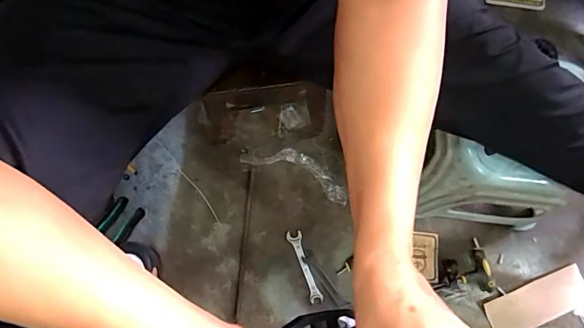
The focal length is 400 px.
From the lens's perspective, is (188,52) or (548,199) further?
(548,199)

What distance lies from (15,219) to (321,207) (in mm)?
594

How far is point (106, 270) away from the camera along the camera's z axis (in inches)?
10.68

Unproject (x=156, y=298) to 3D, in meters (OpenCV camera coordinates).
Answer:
(-0.097, 0.096, 0.284)

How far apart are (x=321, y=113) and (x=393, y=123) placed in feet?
1.381

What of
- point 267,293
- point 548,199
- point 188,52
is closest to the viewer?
point 188,52

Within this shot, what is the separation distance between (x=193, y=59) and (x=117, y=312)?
276 mm

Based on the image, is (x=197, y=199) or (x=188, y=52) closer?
(x=188, y=52)

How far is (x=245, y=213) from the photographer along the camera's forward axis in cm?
78.8

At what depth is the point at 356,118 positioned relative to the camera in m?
0.328

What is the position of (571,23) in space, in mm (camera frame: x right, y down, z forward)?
(627, -316, 909)

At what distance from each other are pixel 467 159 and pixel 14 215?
569 mm

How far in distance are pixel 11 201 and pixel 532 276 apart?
2.811 ft

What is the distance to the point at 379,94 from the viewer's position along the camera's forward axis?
0.319 m

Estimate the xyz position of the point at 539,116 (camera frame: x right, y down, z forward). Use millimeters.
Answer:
(302, -58, 494)

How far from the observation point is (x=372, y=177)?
0.310 meters

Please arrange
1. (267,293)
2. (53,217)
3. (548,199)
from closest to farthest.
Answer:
(53,217) → (548,199) → (267,293)

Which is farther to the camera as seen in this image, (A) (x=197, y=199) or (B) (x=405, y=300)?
(A) (x=197, y=199)

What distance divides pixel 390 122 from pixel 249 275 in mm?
539

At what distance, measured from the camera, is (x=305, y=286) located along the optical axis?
76.1cm

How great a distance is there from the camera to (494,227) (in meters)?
0.799

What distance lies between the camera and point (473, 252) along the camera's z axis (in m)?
0.773

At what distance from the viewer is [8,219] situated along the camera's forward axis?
0.241 metres
